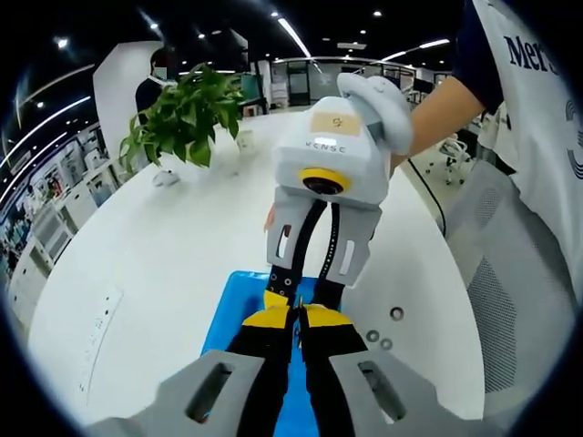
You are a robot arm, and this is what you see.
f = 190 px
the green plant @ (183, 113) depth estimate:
0.334 m
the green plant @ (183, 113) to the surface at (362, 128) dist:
0.426 m
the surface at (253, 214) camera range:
0.380 m
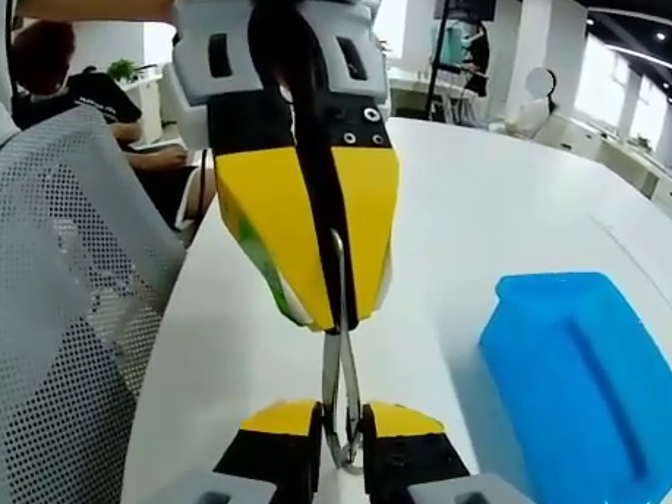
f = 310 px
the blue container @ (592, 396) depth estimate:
0.146 m
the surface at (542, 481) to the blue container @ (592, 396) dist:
0.090 m
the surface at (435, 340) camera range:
0.194 m
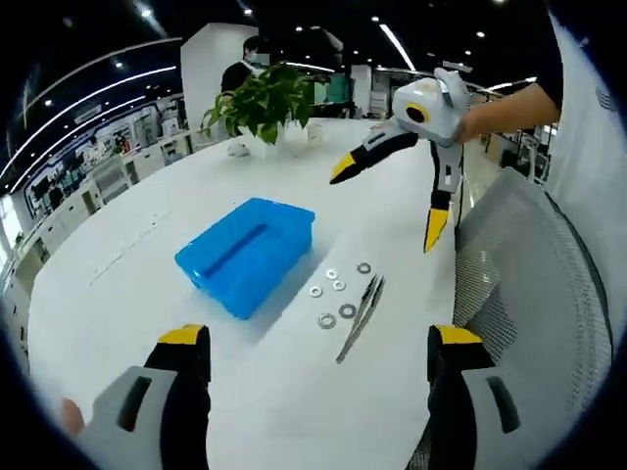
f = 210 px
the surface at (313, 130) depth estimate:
0.750 m
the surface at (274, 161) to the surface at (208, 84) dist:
3.522 m
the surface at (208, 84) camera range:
2.521 m
